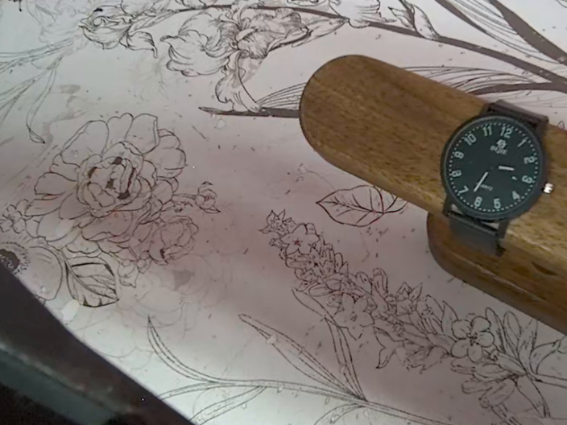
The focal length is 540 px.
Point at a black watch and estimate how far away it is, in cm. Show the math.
Position in the image: (494, 151)
Edge pixels: (442, 180), (547, 177)
Size in the image = sqrt((547 - 442)^2 + (180 - 177)^2) = 105 px
Actual size: about 3.9 cm
Distance from the camera = focal length * actual size / size in the image = 540 * 3.9 / 105 = 20.1 cm
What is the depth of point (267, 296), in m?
0.31
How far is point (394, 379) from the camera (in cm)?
27.2
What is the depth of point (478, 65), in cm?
35.0
